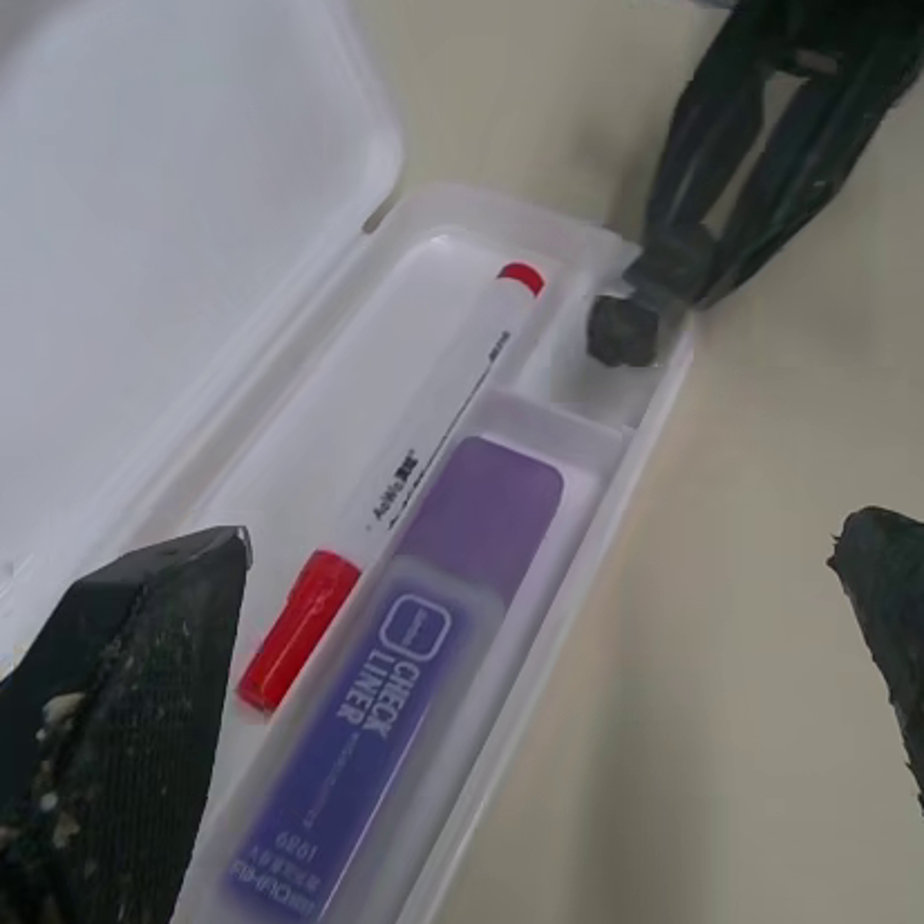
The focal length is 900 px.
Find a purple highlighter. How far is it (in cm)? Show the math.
Location: (457, 569)
Edges: (262, 914), (522, 455)
Size in pixels = sqrt((522 - 262)**2 + (914 - 455)**2) = 528 px
Physical size ~ 10.2 cm
Distance = focal length * physical size / size in pixels = 900 * 10.2 / 528 = 17.4 cm
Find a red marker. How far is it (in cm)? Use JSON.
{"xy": [385, 491], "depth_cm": 19.2}
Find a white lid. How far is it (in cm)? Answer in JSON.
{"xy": [63, 193], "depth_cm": 16.3}
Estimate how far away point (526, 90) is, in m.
0.29
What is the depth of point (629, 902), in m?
0.16
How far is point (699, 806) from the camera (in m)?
0.17
